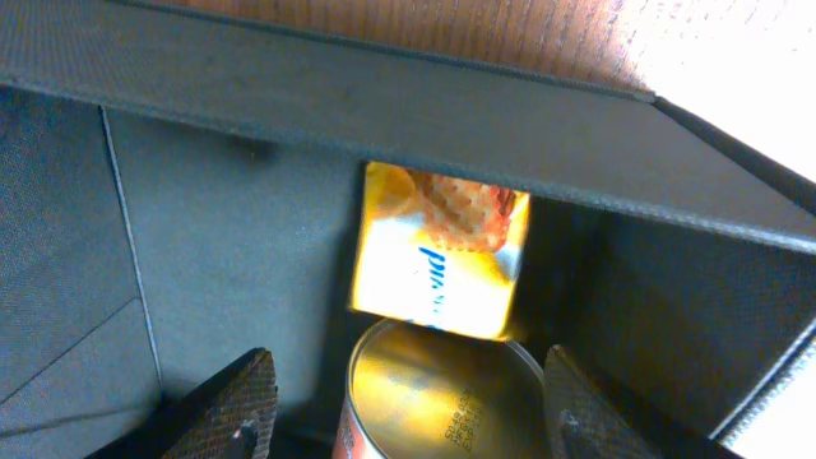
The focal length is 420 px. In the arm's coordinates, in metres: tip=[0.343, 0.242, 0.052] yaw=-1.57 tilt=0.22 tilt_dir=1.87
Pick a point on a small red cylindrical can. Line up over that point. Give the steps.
Small red cylindrical can: pixel (434, 381)
Where the gripper would land: (426, 297)
Offset right in the image ≈ 0.005 m
Offset up in the image ≈ -0.024 m
Image right, in the arm's axes = (cos(yaw), sin(yaw)) = (cos(-1.57), sin(-1.57)) = (0.001, -1.000)
Image up, in the arm's axes = (-sin(yaw), cos(yaw)) = (1.000, 0.001)
Move = offset right × image right + offset up × image up = 0.005 × (0.001, -1.000) + (-0.024) × (1.000, 0.001) = (-0.024, -0.005) m
Goal = tip + move = (0.343, 0.242) + (-0.024, -0.005) = (0.319, 0.237) m
Distance to move = √((-0.024)² + (-0.005)²) = 0.025 m
Lined up to begin with (within 0.02 m)? 0.025 ≥ 0.02, so no
